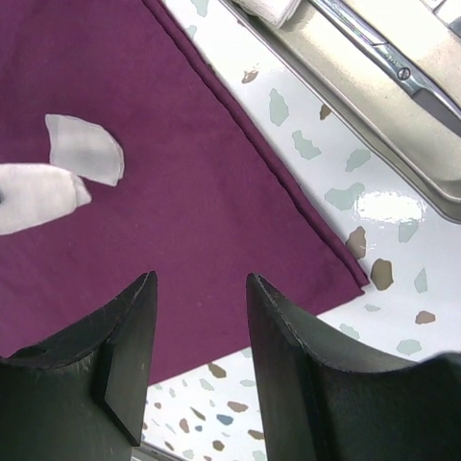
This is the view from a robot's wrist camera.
Q: I need to know whether the metal tray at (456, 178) is less than 25 cm from the hand's fingertips.
A: yes
